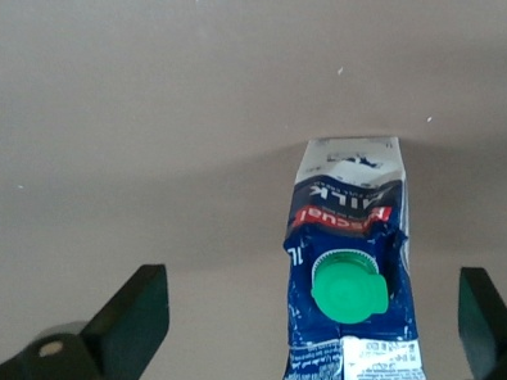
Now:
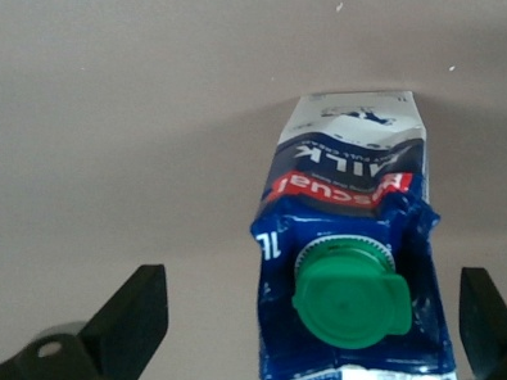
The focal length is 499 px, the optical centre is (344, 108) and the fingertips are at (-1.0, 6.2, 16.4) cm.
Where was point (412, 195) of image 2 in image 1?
[390, 223]
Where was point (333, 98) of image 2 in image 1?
[334, 143]
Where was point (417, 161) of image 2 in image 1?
[396, 197]
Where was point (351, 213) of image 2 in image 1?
[349, 235]
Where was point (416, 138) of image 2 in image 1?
[397, 179]
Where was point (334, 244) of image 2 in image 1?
[338, 255]
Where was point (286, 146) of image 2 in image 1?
[302, 186]
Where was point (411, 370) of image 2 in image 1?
[388, 339]
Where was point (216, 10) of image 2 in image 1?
[242, 73]
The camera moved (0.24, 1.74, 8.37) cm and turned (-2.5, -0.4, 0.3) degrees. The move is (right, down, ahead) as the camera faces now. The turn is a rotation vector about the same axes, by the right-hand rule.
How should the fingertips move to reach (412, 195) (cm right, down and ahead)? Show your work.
Same point in image 1: (390, 223)
Lens distortion: small
Corrected for the turn = (390, 223) rotated by (2.5, 0.4, -0.3) degrees = (394, 200)
Disparity in x = 394 − 412 = -18 px
Pixels from centre = 394 − 344 = 50 px
Depth = (focal length × move right − pixels from centre × move ahead) / disparity = (499 × 0.24 − 50 × 8.37) / (-18) = (119.76 − 418.5) / (-18) = -298.74 / (-18) = 16.6 cm
Right of the camera = (x − centre x) × depth / focal length = (412 − 344) × 16.6 / 499 = 2.3 cm
Down from the camera = (y − centre y) × depth / focal length = (195 − 108) × 16.6 / 499 = 2.9 cm
Offset = (right, down, depth) − fingertips = (2.3, 2.9, 16.6) − (-1.0, 6.2, 16.4) = (3.3, -3.3, 0.2) cm
Would closing now pinch that exact spot? no
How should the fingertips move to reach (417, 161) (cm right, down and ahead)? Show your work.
Same point in image 1: (396, 197)
Lens distortion: small
Corrected for the turn = (396, 197) rotated by (2.5, 0.4, -0.3) degrees = (400, 174)
Disparity in x = 400 − 417 = -17 px
Pixels from centre = 400 − 344 = 56 px
Depth = (focal length × move right − pixels from centre × move ahead) / disparity = (499 × 0.24 − 56 × 8.37) / (-17) = (119.76 − 468.72) / (-17) = -348.96 / (-17) = 20.5 cm
Right of the camera = (x − centre x) × depth / focal length = (417 − 344) × 20.5 / 499 = 3.0 cm
Down from the camera = (y − centre y) × depth / focal length = (161 − 108) × 20.5 / 499 = 2.2 cm
Offset = (right, down, depth) − fingertips = (3.0, 2.2, 20.5) − (-1.0, 6.2, 16.4) = (4.0, -4.0, 4.1) cm
Would closing now pinch that exact spot? no
